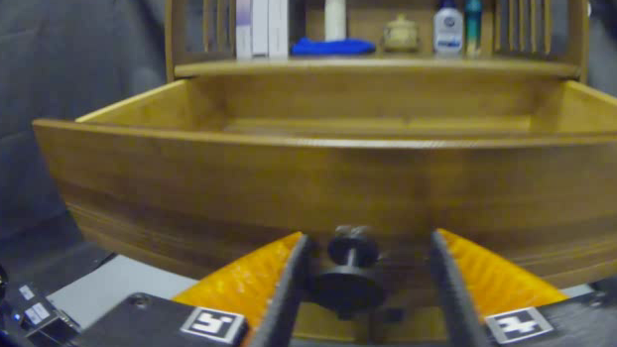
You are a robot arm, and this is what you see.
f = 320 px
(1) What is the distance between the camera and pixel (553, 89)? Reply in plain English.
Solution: Around 30.5 centimeters.
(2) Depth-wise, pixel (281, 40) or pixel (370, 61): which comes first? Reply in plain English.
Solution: Pixel (370, 61).
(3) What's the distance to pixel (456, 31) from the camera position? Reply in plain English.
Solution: Roughly 53.5 centimeters.
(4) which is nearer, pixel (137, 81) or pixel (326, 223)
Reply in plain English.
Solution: Pixel (326, 223) sits closer.
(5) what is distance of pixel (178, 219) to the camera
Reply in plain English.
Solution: About 18.3 centimeters.
